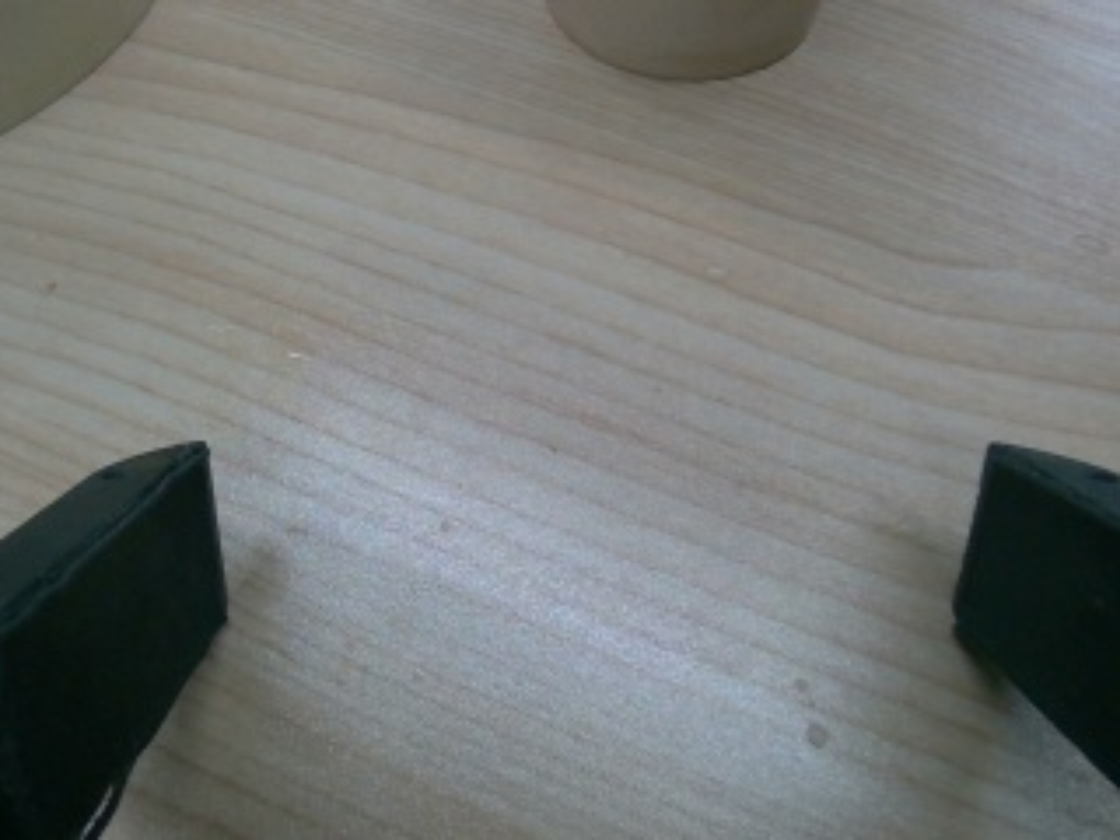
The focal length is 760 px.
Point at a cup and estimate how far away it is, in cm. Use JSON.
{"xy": [666, 40], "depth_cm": 13.2}
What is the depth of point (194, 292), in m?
0.120
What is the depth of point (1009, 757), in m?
0.090
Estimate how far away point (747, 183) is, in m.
0.128
